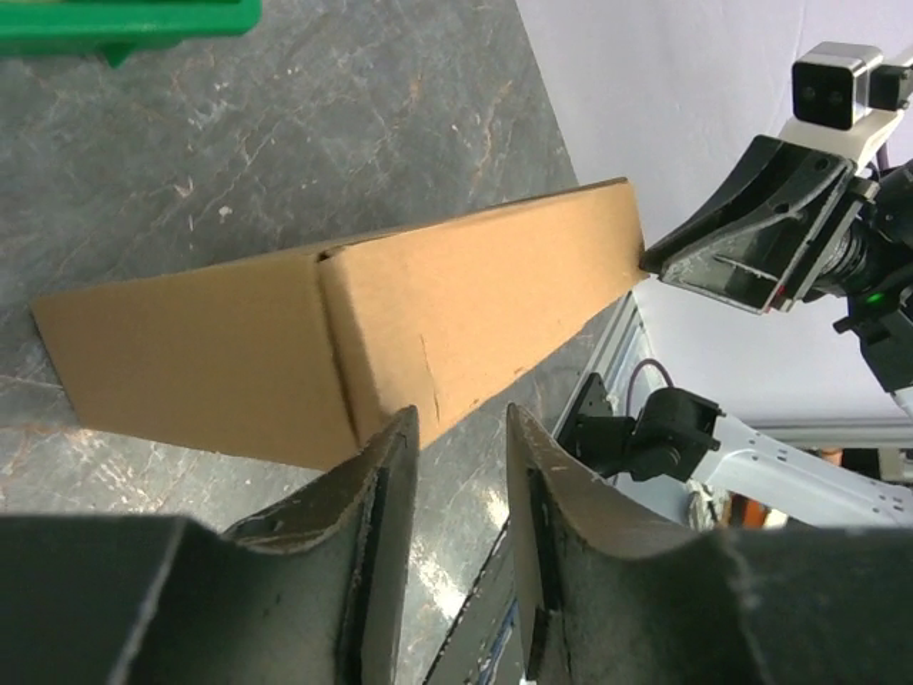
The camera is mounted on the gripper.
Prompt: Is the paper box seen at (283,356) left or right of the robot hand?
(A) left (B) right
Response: A

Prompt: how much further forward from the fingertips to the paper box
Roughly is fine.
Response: 2 cm

